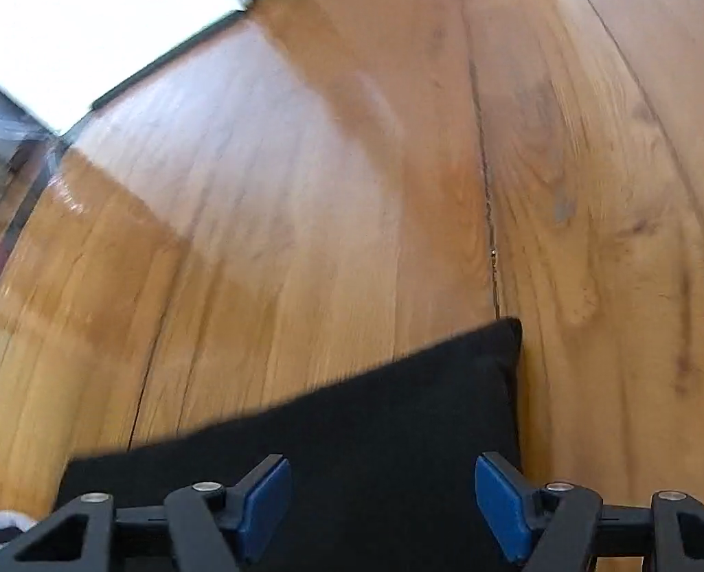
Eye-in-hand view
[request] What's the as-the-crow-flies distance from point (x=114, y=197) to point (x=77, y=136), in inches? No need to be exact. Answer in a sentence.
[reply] The estimated distance from point (x=77, y=136) to point (x=114, y=197) is 30 inches.
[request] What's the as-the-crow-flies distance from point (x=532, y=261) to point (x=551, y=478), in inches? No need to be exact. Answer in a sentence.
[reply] The estimated distance from point (x=551, y=478) to point (x=532, y=261) is 5 inches.
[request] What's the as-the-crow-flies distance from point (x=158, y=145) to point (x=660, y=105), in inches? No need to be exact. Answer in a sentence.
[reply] The estimated distance from point (x=660, y=105) to point (x=158, y=145) is 28 inches.
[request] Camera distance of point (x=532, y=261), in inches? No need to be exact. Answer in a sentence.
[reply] Point (x=532, y=261) is at a depth of 11 inches.
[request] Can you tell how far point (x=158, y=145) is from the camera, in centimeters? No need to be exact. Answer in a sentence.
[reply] The estimated depth of point (x=158, y=145) from the camera is 77 centimeters.
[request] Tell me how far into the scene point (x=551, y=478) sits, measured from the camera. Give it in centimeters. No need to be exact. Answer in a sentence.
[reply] The distance from the camera to point (x=551, y=478) is 21 centimeters.
